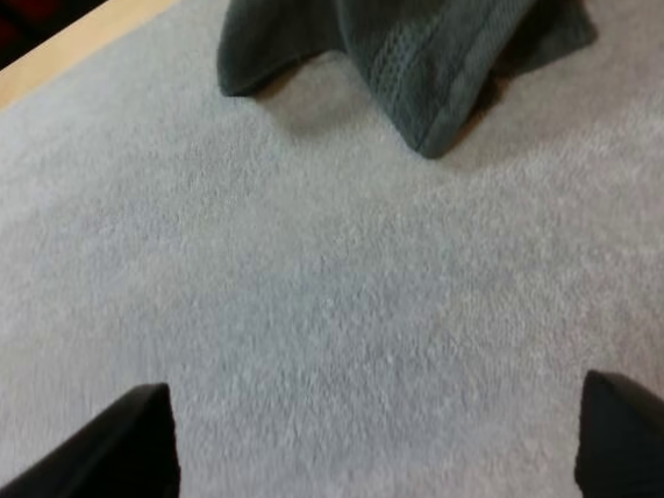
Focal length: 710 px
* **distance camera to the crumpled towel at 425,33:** 389 mm
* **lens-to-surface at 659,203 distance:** 316 mm
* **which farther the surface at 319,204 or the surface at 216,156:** the surface at 216,156
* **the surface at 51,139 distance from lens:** 618 mm
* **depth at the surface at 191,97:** 532 mm
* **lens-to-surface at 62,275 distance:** 544 mm
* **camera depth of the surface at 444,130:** 375 mm
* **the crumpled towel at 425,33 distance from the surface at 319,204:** 114 mm
